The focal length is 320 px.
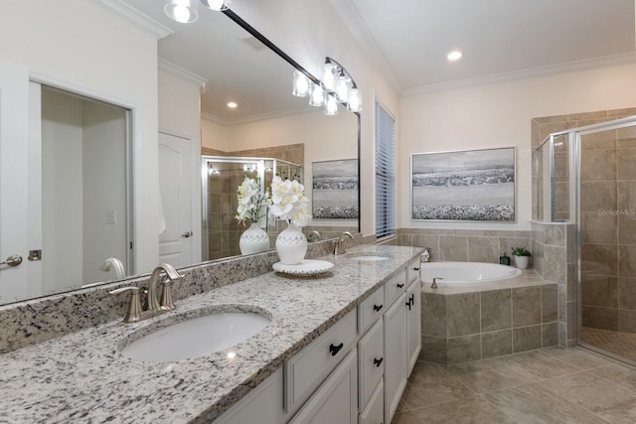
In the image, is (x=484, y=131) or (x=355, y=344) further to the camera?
(x=484, y=131)

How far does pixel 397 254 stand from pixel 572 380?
55.8 inches

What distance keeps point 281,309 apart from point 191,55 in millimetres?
931

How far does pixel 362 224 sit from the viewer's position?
104 inches

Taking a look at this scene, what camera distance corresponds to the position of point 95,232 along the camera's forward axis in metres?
0.85

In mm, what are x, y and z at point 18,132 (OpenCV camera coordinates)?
(-644, -171, 690)

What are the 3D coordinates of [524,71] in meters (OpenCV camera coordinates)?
(2.14, -1.45, 3.33)

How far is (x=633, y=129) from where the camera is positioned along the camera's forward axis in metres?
2.44

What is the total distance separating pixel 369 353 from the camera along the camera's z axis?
1246 millimetres

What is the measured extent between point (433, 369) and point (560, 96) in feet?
9.72

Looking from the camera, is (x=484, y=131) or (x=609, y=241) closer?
(x=609, y=241)

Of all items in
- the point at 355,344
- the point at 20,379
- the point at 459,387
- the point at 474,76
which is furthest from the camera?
the point at 474,76

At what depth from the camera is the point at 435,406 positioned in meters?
1.89

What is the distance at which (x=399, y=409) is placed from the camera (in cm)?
187

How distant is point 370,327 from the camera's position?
1274 millimetres

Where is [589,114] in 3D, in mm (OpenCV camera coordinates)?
(2655, -951, 3137)

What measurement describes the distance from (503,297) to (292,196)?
79.3 inches

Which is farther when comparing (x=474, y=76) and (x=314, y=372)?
(x=474, y=76)

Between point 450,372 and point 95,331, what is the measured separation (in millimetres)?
2260

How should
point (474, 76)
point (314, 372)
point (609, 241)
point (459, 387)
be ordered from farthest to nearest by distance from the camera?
point (474, 76) > point (609, 241) > point (459, 387) > point (314, 372)

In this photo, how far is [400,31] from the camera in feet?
8.64

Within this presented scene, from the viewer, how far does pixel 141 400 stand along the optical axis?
1.61 feet

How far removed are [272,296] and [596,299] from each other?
3.07 m
